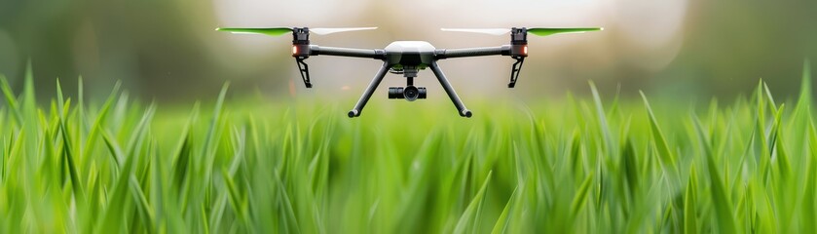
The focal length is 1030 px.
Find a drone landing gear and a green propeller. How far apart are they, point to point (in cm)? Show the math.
Drone landing gear: pixel (450, 91), depth ≈ 248.3 cm
Green propeller: pixel (289, 29), depth ≈ 253.4 cm
Offset across the image ≈ 42.1 cm
Depth offset = 253.4 − 248.3 = 5.1 cm
Straight-line distance = √(offset across the image² + depth offset²) = √(42.1² + 5.1²) = 42.4 cm
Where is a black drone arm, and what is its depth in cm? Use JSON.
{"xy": [491, 51], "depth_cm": 242.4}
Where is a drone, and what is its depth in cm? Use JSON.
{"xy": [406, 57], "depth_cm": 241.8}
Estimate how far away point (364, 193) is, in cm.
207.2
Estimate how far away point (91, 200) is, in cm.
202.4
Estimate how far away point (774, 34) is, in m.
2.878
